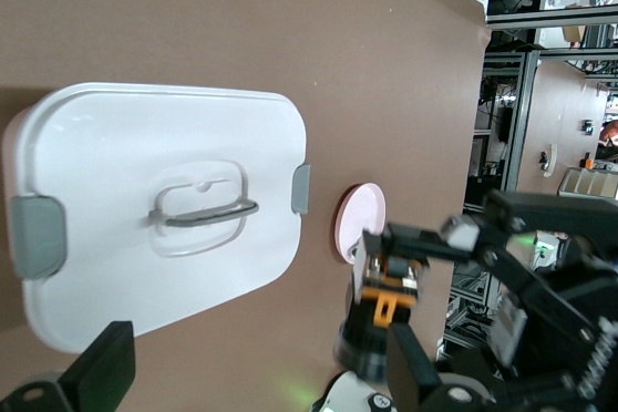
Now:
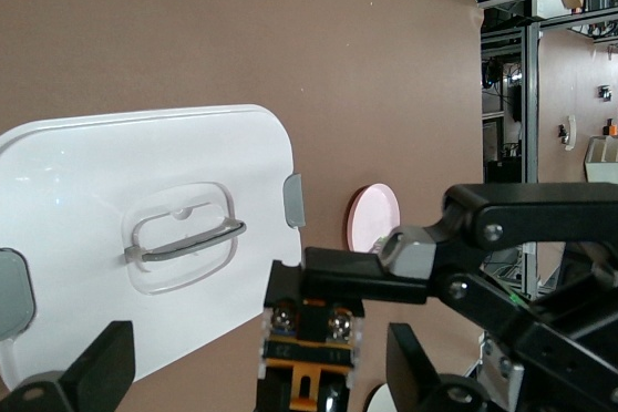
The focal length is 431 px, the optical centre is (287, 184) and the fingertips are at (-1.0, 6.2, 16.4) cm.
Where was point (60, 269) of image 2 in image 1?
[92, 223]
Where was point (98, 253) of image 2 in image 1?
[126, 212]
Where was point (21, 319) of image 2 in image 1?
[53, 264]
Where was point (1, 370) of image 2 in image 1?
[27, 308]
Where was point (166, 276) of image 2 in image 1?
[181, 242]
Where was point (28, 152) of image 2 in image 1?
[78, 111]
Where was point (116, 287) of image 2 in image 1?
[137, 246]
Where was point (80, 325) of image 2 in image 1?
[102, 276]
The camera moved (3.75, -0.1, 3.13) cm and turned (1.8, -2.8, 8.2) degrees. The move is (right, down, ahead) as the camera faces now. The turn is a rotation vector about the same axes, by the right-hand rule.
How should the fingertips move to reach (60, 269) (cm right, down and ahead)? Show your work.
In image 1: (92, 223)
Lens distortion: small
With the camera's turn undone = (92, 223) rotated by (-1.8, 2.8, -8.2) degrees = (124, 261)
Parallax in x = 124 - 60 = 64 px
Pixels from centre = 124 - 287 = -163 px
Depth = (focal length * move right - pixels from centre * move ahead) / parallax = (431 * 3.75 - (-163) * 3.13) / 64 = (1616.25 - (-510.19)) / 64 = 2126.44 / 64 = 33.2 cm
Right of the camera: about -17.6 cm
Down from the camera: about 6.7 cm
Offset = (right, down, depth) - fingertips = (-17.6, 6.7, 33.2) - (-1.0, 6.2, 16.4) = (-16.6, 0.5, 16.8) cm
Would closing now pinch that exact spot? no
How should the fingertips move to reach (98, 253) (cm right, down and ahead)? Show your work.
In image 1: (126, 212)
Lens distortion: small
With the camera's turn undone = (126, 212) rotated by (-1.8, 2.8, -8.2) degrees = (156, 246)
Parallax in x = 156 - 98 = 58 px
Pixels from centre = 156 - 287 = -131 px
Depth = (focal length * move right - pixels from centre * move ahead) / parallax = (431 * 3.75 - (-131) * 3.13) / 58 = (1616.25 - (-410.03)) / 58 = 2026.28 / 58 = 34.9 cm
Right of the camera: about -15.5 cm
Down from the camera: about 5.6 cm
Offset = (right, down, depth) - fingertips = (-15.5, 5.6, 34.9) - (-1.0, 6.2, 16.4) = (-14.5, -0.6, 18.5) cm
Would closing now pinch that exact spot? no
